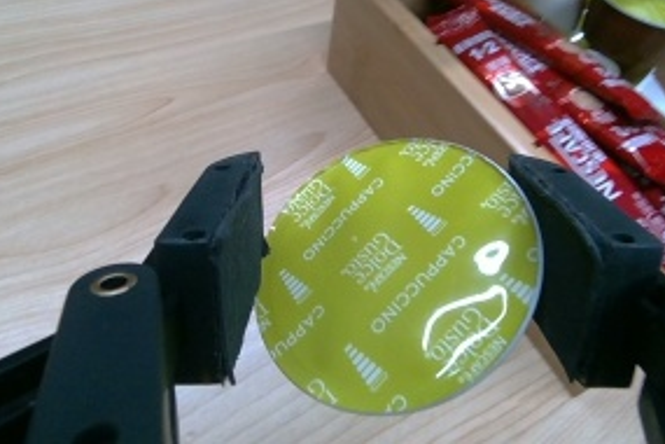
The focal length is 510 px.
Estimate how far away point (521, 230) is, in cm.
7.8
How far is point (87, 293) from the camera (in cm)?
6.1
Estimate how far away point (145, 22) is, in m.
0.342
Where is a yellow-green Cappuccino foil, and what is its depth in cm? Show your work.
Pixel: (404, 262)
Opposite edges: (264, 276), (540, 276)
Size in pixels = 540 − 264 = 276 px
Physical size ≈ 4.4 cm
Depth = focal length × physical size ÷ size in pixels = 510 × 4.4 ÷ 276 = 8.1 cm
